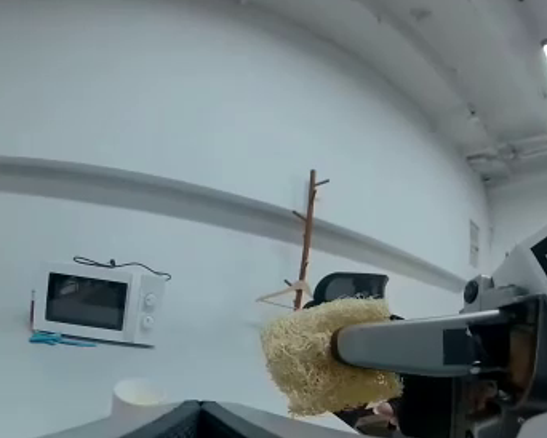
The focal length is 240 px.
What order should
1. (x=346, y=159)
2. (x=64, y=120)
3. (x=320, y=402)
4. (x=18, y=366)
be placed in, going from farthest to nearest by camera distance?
1. (x=346, y=159)
2. (x=64, y=120)
3. (x=18, y=366)
4. (x=320, y=402)

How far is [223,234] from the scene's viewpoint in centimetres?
131.4

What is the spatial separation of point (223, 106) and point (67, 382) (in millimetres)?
1425

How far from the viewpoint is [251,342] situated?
127.9 centimetres

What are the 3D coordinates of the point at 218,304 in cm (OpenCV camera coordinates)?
(-28.5, 45.8, 122.2)

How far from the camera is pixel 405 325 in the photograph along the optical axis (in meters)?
0.123

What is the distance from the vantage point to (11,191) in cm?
80.9

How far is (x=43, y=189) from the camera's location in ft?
2.958

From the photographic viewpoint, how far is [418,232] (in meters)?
2.034

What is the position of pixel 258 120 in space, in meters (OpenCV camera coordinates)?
(-0.068, -0.567, 1.423)

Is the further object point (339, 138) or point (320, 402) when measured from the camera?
point (339, 138)

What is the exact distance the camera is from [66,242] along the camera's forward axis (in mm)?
905

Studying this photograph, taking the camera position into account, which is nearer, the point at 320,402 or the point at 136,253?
the point at 320,402

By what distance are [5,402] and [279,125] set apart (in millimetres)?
1644

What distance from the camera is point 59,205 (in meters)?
0.928

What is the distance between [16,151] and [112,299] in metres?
0.951

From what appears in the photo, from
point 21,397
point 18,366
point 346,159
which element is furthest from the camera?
point 346,159

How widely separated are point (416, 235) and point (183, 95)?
1.970 metres

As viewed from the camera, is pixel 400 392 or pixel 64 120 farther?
pixel 64 120

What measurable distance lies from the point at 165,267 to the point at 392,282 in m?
1.761

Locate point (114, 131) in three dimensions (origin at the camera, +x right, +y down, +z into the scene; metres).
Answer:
(-0.729, -0.471, 1.018)

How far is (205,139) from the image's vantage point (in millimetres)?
1238

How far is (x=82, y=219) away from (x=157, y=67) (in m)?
0.937
